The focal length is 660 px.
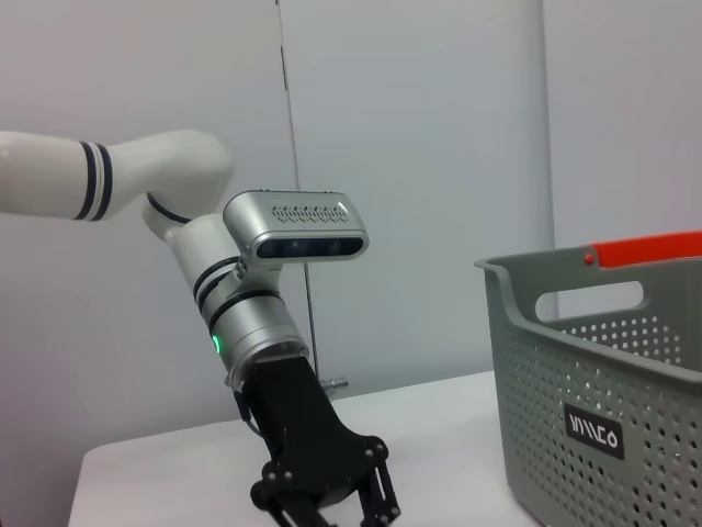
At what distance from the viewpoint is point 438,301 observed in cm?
94.0

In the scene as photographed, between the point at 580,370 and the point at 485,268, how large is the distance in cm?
12.9

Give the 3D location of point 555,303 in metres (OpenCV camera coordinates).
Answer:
(0.285, 0.055, 0.959)

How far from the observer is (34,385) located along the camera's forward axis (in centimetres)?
82.4

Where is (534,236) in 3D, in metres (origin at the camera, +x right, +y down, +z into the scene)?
(0.254, -0.042, 0.952)

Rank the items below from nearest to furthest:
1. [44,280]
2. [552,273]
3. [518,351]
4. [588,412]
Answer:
1. [588,412]
2. [518,351]
3. [552,273]
4. [44,280]

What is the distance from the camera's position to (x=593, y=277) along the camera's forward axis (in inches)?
23.82

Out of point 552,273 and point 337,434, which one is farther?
point 552,273

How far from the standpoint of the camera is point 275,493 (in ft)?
1.333

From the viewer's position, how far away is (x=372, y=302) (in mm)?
920

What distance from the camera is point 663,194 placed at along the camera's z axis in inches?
28.70

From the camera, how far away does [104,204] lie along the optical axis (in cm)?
56.6

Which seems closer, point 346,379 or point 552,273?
point 552,273

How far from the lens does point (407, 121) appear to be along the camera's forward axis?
889mm

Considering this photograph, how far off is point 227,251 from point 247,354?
98 millimetres

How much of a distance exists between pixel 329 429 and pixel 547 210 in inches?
23.95

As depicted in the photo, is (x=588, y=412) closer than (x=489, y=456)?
Yes

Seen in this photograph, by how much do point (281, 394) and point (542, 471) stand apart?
19.6 centimetres

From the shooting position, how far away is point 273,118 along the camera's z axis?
852 millimetres

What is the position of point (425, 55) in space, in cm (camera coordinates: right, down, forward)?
(8.9, -27.7, 87.9)

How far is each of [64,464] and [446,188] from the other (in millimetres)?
612

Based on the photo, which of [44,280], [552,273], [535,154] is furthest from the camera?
[535,154]

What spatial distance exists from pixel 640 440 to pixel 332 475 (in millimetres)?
183
